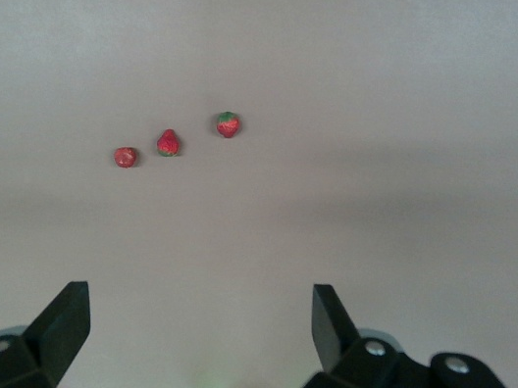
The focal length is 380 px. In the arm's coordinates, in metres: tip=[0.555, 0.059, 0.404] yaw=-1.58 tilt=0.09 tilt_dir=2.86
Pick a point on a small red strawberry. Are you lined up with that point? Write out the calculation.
Small red strawberry: at (229, 122)
Spot straight below the gripper: (226, 140)
Error right in the image ≈ 0.005 m
Error up in the image ≈ 0.029 m
Image right, in the arm's axes = (cos(yaw), sin(yaw)) = (cos(-1.58), sin(-1.58)) = (-0.009, -1.000)
Image up, in the arm's axes = (-sin(yaw), cos(yaw)) = (1.000, -0.009)
Move = error right · image right + error up · image up = 0.005 · (-0.009, -1.000) + 0.029 · (1.000, -0.009) = (0.029, -0.005) m
New position = tip + move = (0.555, 0.059) + (0.029, -0.005) = (0.584, 0.054) m
Distance to move = √(0.029² + (-0.005)²) = 0.029 m
Lined up (within 0.02 m)? 0.029 ≥ 0.02, so no
